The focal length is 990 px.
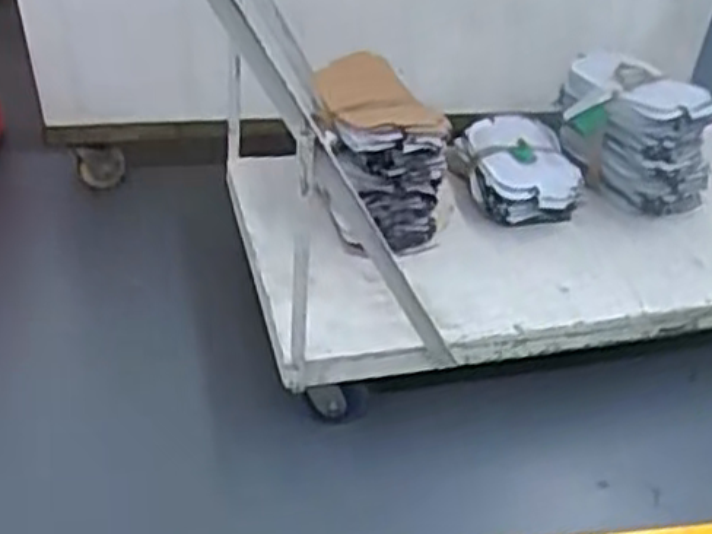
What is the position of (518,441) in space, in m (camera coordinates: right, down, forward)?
(0.259, 0.278, 1.567)

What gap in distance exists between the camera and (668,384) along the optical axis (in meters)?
1.568

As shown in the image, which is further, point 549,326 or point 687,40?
point 687,40

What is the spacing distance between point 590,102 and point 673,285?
345 millimetres

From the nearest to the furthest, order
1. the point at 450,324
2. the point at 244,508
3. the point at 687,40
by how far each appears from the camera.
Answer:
the point at 450,324, the point at 244,508, the point at 687,40

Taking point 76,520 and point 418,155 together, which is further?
point 76,520

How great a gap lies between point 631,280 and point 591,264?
6.8cm

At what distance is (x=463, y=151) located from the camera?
1793mm

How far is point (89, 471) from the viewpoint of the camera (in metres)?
1.800

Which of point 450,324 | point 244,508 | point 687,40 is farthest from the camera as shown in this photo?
point 687,40

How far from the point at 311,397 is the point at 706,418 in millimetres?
621

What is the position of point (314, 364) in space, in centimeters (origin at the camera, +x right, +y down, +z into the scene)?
(-5.9, 13.8, 141.2)

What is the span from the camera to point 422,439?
1556 mm

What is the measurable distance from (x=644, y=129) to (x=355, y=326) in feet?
1.876

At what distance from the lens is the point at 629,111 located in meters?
1.672

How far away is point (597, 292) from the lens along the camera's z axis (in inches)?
60.54

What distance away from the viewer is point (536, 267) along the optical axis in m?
1.582

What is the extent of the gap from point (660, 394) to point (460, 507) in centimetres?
36.8

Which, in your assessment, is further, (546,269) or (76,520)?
(76,520)

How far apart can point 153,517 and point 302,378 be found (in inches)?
19.55

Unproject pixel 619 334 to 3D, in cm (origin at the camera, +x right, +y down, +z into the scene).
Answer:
(40.3, 10.4, 150.1)

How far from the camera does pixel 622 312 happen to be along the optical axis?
1511 millimetres

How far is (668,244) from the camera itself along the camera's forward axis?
5.384 ft
